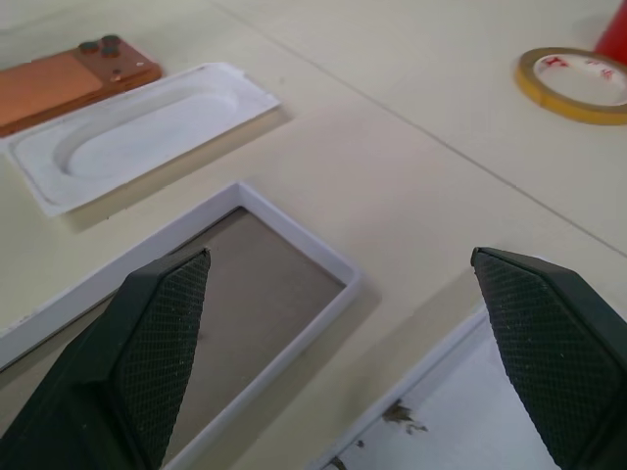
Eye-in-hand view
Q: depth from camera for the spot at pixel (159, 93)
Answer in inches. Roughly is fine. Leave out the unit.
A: 12
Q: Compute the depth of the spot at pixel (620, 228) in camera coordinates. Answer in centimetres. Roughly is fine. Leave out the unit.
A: 24
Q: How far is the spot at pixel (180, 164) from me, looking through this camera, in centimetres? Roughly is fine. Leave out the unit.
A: 27
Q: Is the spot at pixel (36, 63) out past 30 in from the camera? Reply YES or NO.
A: NO
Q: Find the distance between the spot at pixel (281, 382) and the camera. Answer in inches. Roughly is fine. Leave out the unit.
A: 7
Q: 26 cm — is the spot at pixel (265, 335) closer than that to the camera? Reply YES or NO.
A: YES
